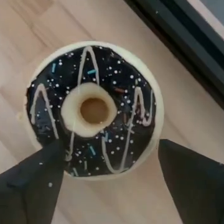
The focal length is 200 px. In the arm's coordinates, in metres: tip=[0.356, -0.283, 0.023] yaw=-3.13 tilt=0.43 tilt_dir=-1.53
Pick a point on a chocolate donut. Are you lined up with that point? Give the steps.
Chocolate donut: pixel (94, 110)
Going straight down, the gripper lands at: (115, 148)
Offset right in the picture ~ -0.012 m
Offset up in the picture ~ 0.020 m
Picture right, in the arm's axes = (cos(yaw), sin(yaw)) = (cos(-3.13), sin(-3.13)) = (-1.000, -0.012)
Picture up, in the arm's axes = (-sin(yaw), cos(yaw)) = (0.012, -1.000)
Move = offset right * picture right + offset up * picture up = -0.012 * (-1.000, -0.012) + 0.020 * (0.012, -1.000) = (0.012, -0.020) m
Target = tip + move = (0.356, -0.283) + (0.012, -0.020) = (0.368, -0.303) m
Distance to move = sqrt(0.012**2 + (-0.020)**2) = 0.023 m
Lined up (within 0.02 m)? 0.023 >= 0.02, so no
